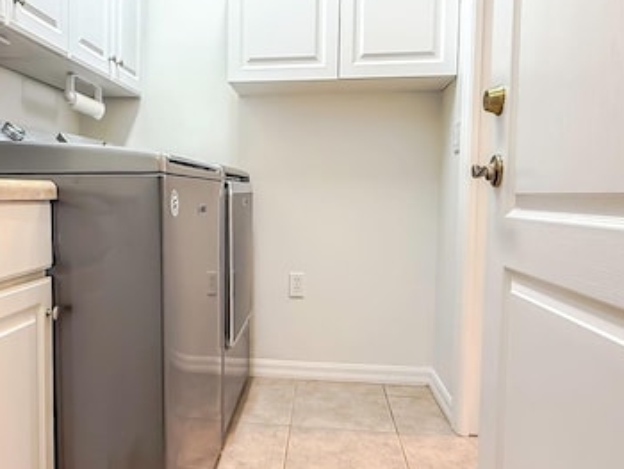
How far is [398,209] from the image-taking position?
2.49m

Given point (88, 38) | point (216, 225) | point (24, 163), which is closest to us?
point (24, 163)

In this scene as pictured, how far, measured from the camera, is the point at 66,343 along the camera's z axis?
1033mm

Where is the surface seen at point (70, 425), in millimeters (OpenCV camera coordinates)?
(-511, 402, 1043)

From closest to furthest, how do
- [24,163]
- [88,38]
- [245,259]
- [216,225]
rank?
[24,163] < [216,225] < [88,38] < [245,259]

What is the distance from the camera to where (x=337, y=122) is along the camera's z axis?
245cm

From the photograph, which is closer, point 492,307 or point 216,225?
point 492,307

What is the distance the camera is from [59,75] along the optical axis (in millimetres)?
1999

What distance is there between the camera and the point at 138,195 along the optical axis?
1009 mm

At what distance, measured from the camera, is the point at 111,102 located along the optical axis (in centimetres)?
244

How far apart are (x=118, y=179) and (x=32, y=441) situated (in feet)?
1.78

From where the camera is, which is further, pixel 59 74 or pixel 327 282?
pixel 327 282

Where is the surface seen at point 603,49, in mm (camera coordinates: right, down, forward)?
(378, -247, 761)

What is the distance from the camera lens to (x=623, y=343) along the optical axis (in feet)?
2.37

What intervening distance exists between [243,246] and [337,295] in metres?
0.60

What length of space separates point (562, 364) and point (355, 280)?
166cm

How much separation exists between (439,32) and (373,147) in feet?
1.83

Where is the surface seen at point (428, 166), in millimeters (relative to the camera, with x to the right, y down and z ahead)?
(506, -306, 2468)

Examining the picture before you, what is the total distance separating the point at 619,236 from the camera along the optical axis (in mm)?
725

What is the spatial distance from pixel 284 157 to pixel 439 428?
1.31 meters

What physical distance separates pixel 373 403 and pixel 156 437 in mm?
1379

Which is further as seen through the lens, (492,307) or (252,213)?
(252,213)

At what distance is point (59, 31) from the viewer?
1.65 metres
